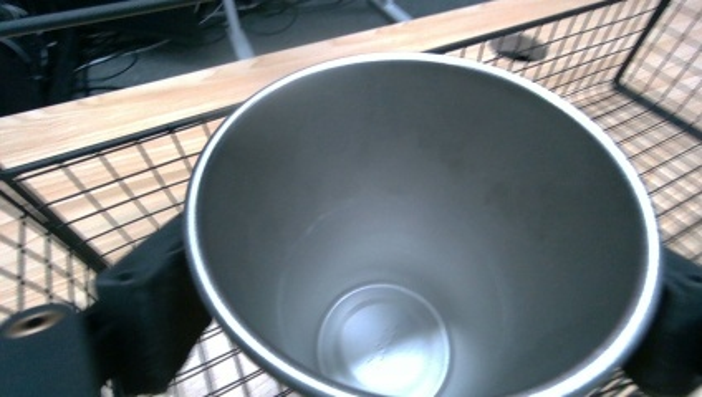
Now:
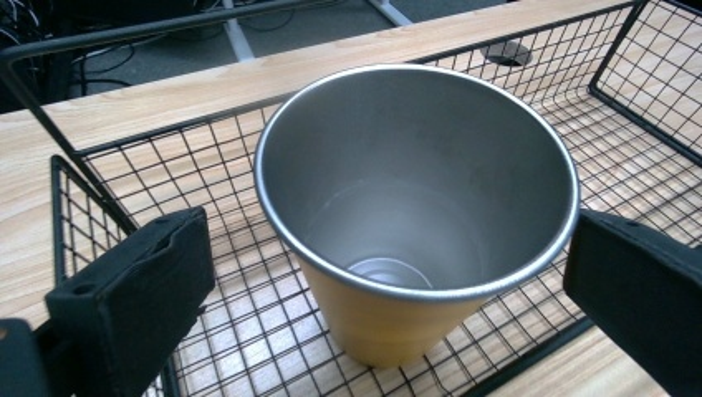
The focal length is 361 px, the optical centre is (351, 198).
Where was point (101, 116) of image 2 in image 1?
[75, 125]
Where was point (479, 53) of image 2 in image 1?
[490, 47]
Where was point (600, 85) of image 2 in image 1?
[627, 79]
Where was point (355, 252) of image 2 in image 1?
[345, 279]
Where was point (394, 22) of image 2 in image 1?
[397, 21]
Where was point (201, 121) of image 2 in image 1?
[162, 130]
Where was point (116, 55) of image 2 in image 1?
[120, 62]
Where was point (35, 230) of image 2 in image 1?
out of view
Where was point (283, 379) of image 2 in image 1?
out of view
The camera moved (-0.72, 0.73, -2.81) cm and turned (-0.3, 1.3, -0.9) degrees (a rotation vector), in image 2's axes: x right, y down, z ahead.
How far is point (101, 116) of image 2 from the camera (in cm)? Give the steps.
Same point in image 1: (75, 125)
Lens distortion: small
Without the rotation = (75, 125) rotated by (0.3, -1.3, 0.9) degrees = (63, 117)
Shift in x = 63 − 101 = -38 px
Pixels from centre = 63 − 351 = -288 px
Depth = (focal length × move right − pixels from centre × move ahead) / shift = (361 × (-0.72) − (-288) × (-2.81)) / (-38) = (-259.92 − 809.28) / (-38) = -1069.2 / (-38) = 28.1 cm
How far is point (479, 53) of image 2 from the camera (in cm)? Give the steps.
Same point in image 1: (490, 47)
Lens distortion: small
Without the rotation = (490, 47) rotated by (0.3, -1.3, 0.9) degrees = (483, 48)
Shift in y = 48 − 53 = -5 px, too small to triangulate
Depth by eye ≈ 34.4 cm
